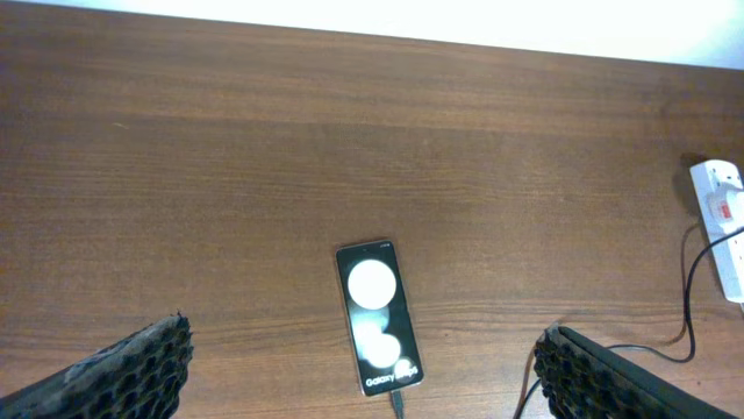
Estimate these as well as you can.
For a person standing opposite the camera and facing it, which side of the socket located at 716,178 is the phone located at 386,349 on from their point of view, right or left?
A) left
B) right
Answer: B)
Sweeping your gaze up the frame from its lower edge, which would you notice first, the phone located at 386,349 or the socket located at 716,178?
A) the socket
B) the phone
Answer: B)
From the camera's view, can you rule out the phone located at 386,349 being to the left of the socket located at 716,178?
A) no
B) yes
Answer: A)
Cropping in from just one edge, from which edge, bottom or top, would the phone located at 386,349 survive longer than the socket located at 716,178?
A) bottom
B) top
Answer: B)
